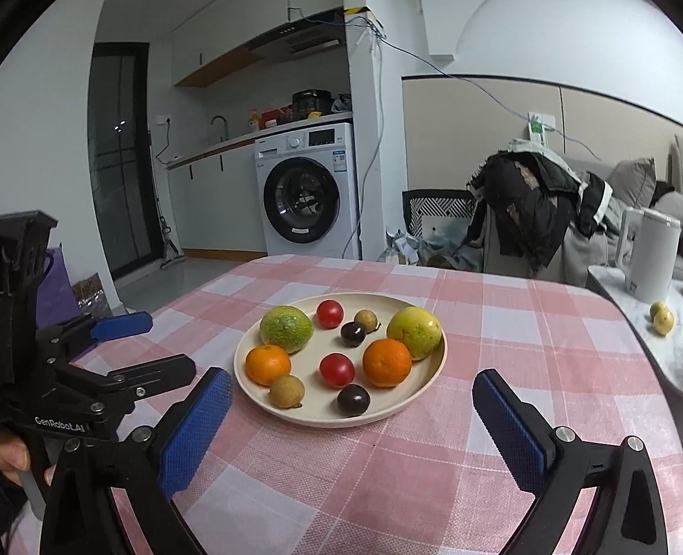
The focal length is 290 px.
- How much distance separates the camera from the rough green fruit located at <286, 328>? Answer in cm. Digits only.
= 27
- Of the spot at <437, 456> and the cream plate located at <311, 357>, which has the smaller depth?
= spot at <437, 456>
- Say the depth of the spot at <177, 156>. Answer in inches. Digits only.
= 85
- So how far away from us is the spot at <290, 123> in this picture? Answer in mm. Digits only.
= 1437
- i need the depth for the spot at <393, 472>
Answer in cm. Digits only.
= 16
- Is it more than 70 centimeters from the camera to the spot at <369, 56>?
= Yes
